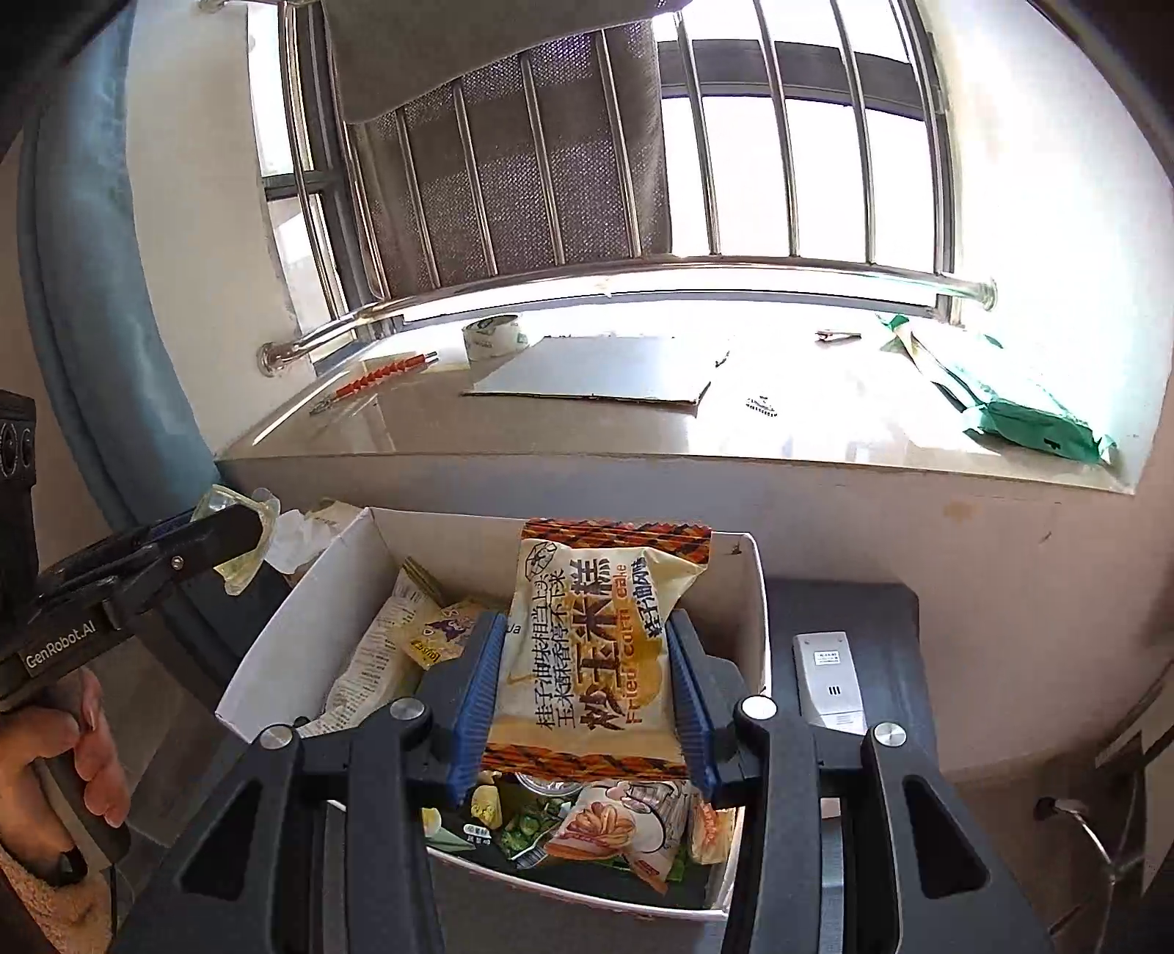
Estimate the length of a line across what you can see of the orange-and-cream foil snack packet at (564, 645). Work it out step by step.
Real size ~ 4.1 cm
Edge pixels: (504, 640), (668, 656)
Apparent size = sqrt((668 - 504)**2 + (656 - 640)**2) = 165 px
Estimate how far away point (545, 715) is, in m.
0.098
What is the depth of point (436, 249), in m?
0.719
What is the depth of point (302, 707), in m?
0.256
